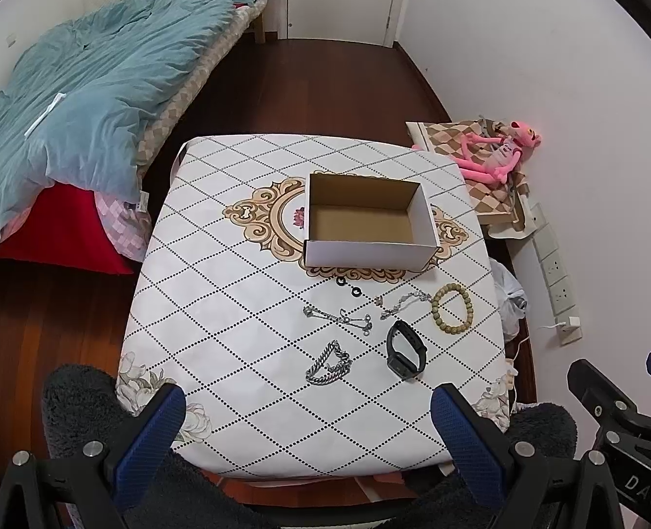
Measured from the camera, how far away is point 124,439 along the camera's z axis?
6.1cm

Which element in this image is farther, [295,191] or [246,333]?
[295,191]

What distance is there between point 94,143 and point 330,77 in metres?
1.557

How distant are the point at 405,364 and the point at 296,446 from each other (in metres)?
0.171

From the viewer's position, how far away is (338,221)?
469 millimetres

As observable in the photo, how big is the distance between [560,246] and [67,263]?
1.440m

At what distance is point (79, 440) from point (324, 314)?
0.359 m

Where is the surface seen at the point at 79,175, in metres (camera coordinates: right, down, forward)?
(-0.449, -0.185, 0.399)

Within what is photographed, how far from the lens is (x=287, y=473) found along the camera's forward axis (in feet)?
0.968

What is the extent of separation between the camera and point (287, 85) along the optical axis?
58.30 inches

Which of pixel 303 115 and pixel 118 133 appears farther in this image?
pixel 303 115

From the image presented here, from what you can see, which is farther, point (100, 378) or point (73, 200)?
point (73, 200)

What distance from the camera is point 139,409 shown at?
30.2cm

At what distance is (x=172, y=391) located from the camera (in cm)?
9.0

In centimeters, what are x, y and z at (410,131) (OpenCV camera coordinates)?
(31.7, -49.9, 100.9)

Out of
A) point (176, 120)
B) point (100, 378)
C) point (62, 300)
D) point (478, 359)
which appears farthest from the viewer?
point (62, 300)

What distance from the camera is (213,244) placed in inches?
16.96

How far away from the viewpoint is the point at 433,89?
4.919 ft

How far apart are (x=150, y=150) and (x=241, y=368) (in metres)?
0.558

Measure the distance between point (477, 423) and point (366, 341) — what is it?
310 millimetres

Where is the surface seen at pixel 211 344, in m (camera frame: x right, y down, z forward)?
(-0.148, 0.102, 0.358)

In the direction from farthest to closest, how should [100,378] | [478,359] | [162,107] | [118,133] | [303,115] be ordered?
[303,115] > [162,107] > [118,133] > [478,359] > [100,378]

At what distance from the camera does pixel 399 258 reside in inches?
16.00
